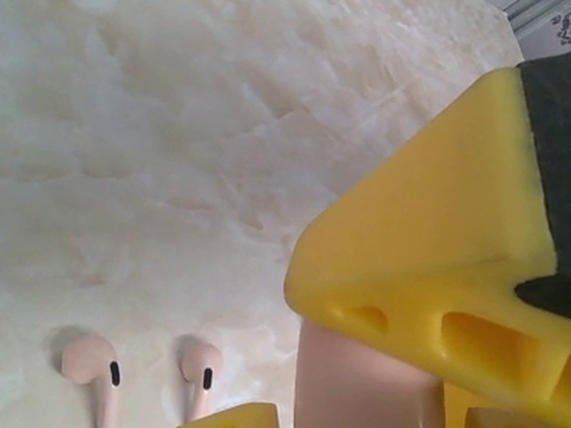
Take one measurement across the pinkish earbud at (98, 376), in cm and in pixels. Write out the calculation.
Real size: about 2.8 cm
Edge pixels: (76, 340), (119, 412)
Apparent size = sqrt((119 - 76)^2 + (412 - 340)^2) = 84 px
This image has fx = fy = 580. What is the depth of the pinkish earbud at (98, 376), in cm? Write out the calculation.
Distance from the camera = focal length * real size / apparent size = 580 * 2.8 / 84 = 19.3 cm
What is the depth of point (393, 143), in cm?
41.1
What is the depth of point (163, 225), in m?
0.240
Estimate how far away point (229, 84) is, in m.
0.306
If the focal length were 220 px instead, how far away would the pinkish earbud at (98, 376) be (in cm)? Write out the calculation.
Distance from the camera = focal length * real size / apparent size = 220 * 2.8 / 84 = 7.3 cm
